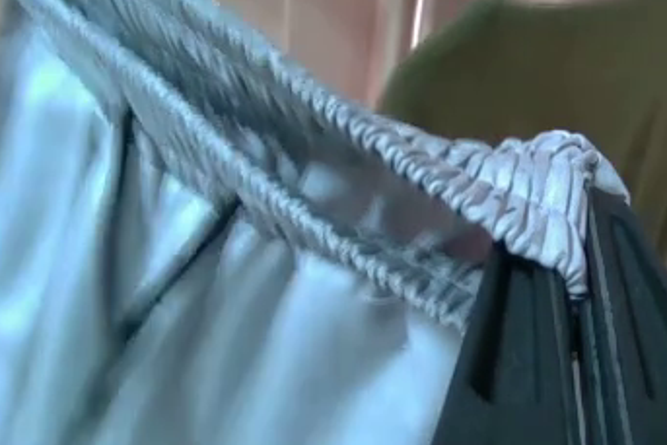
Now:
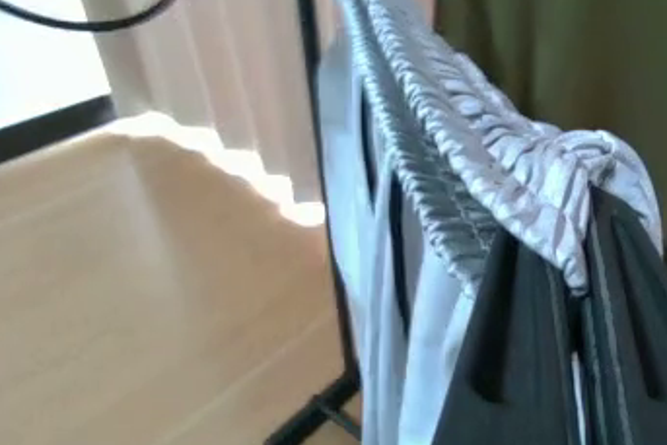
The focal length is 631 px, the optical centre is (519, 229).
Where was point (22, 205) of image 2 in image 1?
out of view
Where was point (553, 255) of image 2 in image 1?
moved
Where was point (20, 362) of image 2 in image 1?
out of view
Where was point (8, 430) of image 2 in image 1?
out of view
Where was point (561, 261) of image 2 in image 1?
moved
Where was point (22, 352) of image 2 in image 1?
out of view
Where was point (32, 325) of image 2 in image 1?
out of view
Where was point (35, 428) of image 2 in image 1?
out of view
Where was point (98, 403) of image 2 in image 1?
out of view
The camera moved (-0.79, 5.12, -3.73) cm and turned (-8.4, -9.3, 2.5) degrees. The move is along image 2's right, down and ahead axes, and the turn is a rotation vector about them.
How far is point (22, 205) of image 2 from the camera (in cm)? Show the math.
In image 1: out of view, so can't triangulate
Depth ≈ 141.8 cm
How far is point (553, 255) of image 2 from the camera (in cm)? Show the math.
In image 1: it moved, so can't triangulate
Depth ≈ 9.9 cm
